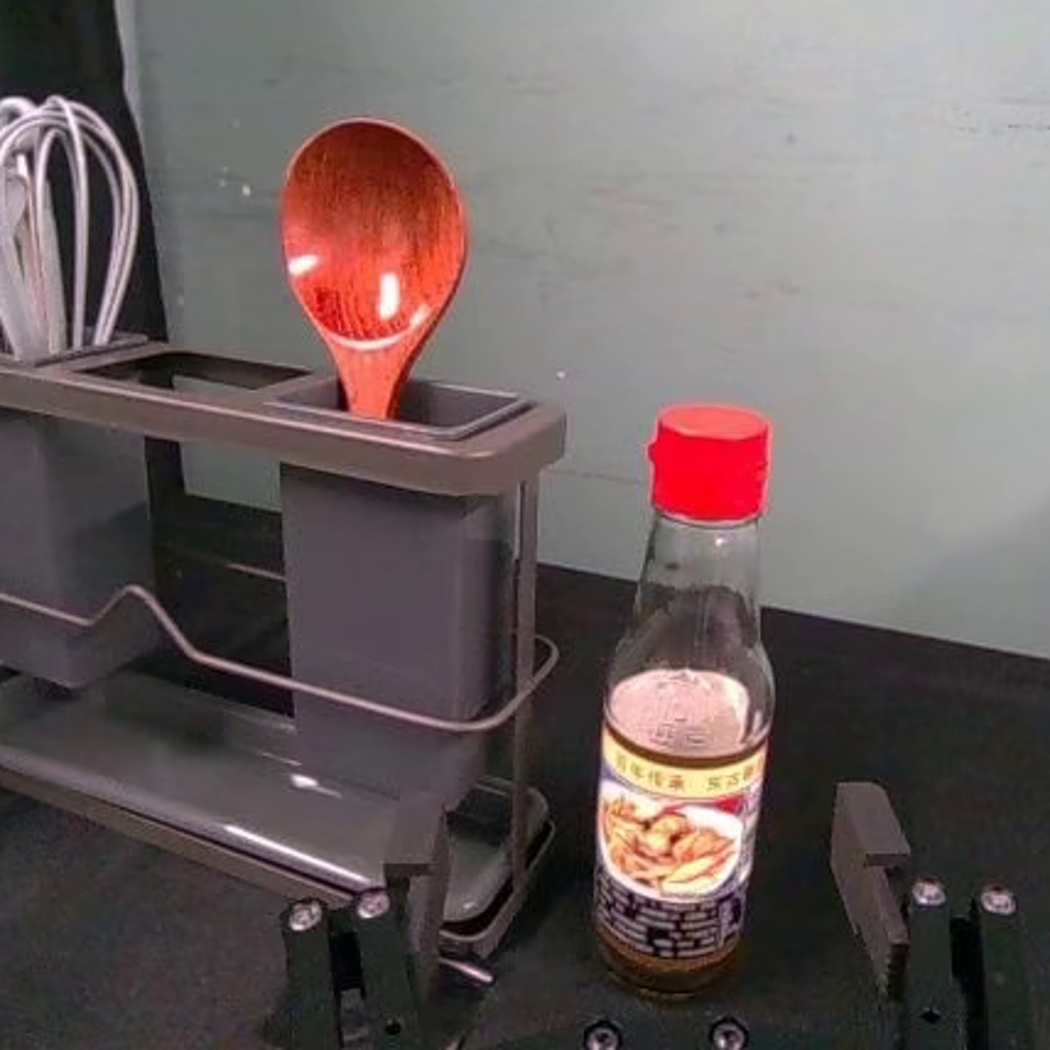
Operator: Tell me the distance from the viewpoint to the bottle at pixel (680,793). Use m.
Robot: 0.250 metres.
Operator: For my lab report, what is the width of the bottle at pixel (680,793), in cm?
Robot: 4.5 centimetres.
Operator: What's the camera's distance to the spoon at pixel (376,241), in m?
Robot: 0.299 metres.
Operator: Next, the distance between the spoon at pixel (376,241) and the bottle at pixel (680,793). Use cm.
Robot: 18.5 centimetres.
